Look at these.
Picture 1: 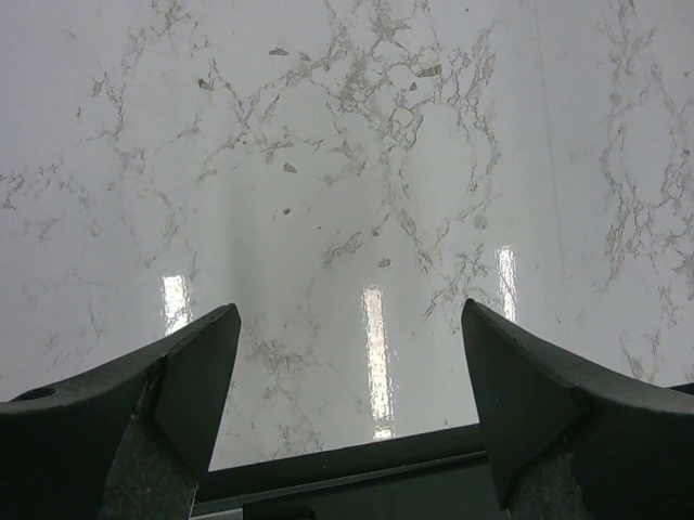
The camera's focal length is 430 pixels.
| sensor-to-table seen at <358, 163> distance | 0.34 m |
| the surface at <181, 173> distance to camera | 0.30 m |
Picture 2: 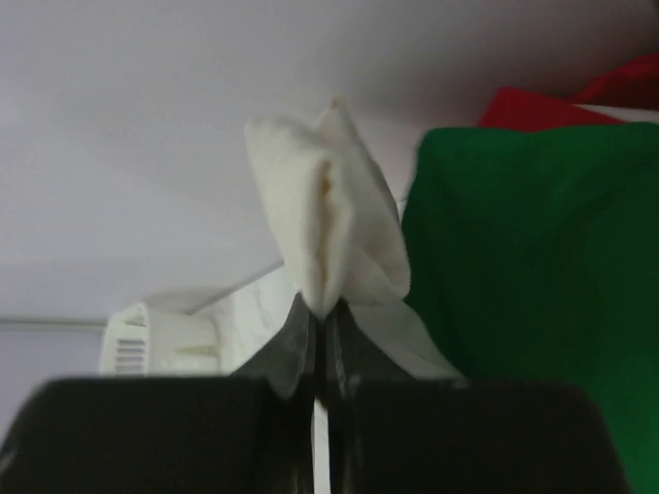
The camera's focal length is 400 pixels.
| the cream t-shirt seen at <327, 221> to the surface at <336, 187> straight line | 0.01 m |
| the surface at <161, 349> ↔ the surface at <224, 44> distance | 0.65 m |
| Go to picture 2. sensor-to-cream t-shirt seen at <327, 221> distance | 0.13 m |
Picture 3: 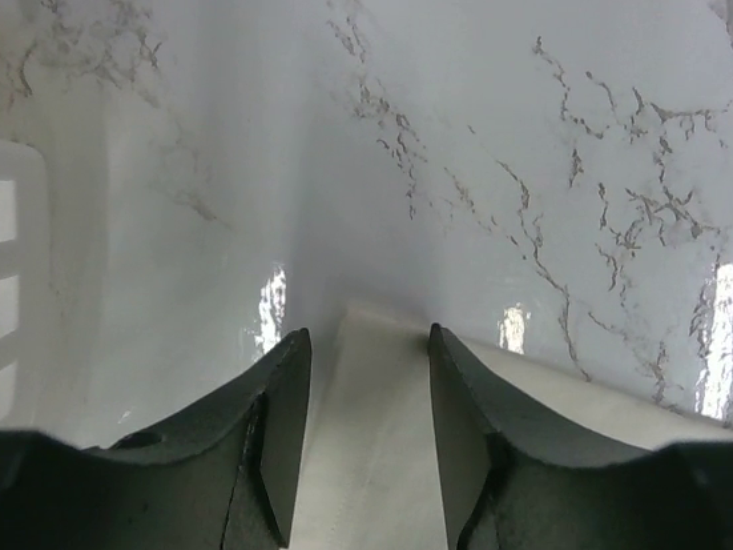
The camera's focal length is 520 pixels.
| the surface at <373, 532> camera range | 0.16 m |
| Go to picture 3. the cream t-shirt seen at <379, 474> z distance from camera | 0.16 m |
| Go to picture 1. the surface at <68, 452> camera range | 0.06 m |
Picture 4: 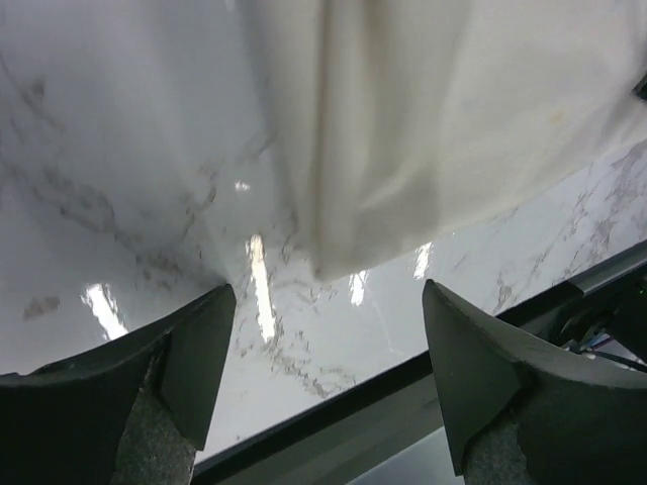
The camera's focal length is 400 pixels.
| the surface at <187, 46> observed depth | 0.10 m |
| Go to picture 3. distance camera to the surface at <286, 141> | 0.14 m |
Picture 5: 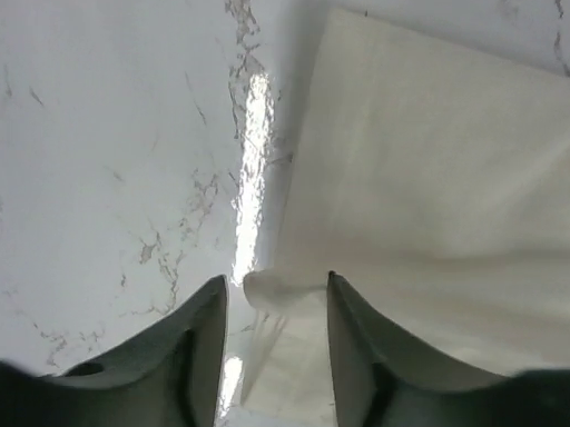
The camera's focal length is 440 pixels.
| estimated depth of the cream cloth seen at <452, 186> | 0.17 m |
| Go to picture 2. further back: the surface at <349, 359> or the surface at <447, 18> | the surface at <447, 18> |
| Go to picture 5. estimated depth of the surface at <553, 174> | 0.16 m |
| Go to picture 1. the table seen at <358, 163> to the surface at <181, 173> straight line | 0.13 m |
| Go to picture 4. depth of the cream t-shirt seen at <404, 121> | 0.14 m |
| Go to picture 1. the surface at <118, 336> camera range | 0.29 m |
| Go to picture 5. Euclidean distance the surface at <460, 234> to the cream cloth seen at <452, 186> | 0.02 m |
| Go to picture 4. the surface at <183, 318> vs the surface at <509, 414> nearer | the surface at <509, 414> |
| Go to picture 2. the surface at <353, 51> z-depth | 0.28 m |
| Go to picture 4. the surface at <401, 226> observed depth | 0.18 m |
